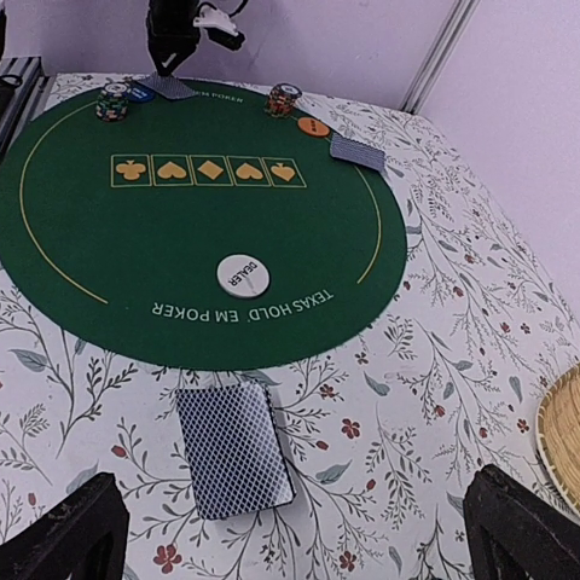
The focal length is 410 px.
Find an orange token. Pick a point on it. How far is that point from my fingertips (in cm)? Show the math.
Where the fingertips would meet: pixel (295, 498), depth ~ 9.3 cm
Orange token: pixel (311, 126), depth ~ 57.5 cm
Forward = object depth - fingertip depth = 57.5 - 9.3 = 48.2 cm
Right of the fingertips ~ 2.9 cm
Down from the fingertips ~ -28.9 cm
Straight-line distance = sqrt(forward**2 + right**2 + down**2) = sqrt(48.2**2 + 2.9**2 + (-28.9)**2) = 56.3 cm
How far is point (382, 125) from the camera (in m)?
0.677
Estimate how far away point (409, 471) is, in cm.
29.9
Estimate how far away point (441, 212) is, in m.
0.552
